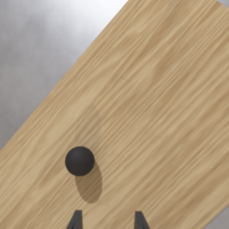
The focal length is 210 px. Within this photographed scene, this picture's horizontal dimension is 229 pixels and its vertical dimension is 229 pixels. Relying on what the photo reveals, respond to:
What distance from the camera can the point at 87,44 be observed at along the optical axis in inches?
9.18

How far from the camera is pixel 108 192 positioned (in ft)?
0.689

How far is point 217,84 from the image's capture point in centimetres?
19.6

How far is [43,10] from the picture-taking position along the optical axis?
25.2 cm

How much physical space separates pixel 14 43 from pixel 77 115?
12.6 centimetres

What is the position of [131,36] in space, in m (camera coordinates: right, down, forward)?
(0.018, -0.081, 0.221)

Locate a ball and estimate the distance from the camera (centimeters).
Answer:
(79, 161), 19.1 centimeters

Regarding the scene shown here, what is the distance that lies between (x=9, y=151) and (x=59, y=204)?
3.35 inches

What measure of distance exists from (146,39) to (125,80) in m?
0.046

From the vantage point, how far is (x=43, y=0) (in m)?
0.253

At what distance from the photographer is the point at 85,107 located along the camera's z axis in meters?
0.225

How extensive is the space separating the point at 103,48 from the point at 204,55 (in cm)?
10.0

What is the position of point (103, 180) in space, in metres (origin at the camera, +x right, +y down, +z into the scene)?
(-0.011, 0.067, 0.212)

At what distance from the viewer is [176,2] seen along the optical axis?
21.3cm

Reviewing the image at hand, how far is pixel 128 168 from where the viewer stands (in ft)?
0.681
